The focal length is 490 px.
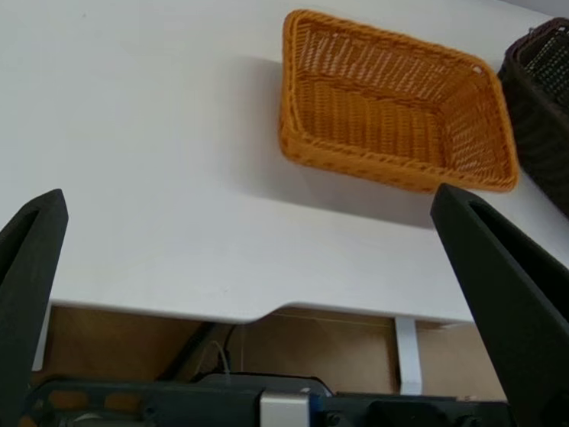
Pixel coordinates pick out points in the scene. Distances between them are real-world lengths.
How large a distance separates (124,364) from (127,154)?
0.738m

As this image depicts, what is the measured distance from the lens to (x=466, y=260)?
11.6 centimetres

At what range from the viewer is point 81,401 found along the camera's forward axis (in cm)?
42.7

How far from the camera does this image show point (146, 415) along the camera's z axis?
42.6 centimetres

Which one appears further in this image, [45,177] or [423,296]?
[423,296]

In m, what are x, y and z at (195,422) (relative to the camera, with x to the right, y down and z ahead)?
(-0.082, 0.193, 0.442)

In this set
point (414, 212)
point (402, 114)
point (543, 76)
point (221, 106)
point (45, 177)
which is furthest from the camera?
point (543, 76)

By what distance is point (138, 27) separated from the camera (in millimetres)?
588

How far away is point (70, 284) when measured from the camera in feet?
1.437

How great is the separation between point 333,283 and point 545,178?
38.3 cm

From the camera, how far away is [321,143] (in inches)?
20.74

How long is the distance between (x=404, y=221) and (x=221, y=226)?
0.771 feet

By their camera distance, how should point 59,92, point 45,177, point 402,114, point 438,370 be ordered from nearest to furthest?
point 45,177, point 59,92, point 402,114, point 438,370

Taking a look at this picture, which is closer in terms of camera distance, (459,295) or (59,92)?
(59,92)

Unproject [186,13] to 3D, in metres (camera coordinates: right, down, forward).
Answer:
(-0.127, -0.258, 0.628)

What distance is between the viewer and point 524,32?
0.899m

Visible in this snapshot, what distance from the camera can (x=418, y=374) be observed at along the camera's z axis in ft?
4.410

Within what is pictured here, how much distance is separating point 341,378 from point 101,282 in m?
0.952

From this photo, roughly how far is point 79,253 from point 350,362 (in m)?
0.988

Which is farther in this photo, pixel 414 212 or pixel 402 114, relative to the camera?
pixel 402 114

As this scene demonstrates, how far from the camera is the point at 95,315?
3.636 ft

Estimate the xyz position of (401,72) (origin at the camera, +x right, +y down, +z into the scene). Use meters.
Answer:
(0.147, -0.180, 0.661)

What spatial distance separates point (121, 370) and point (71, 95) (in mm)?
766
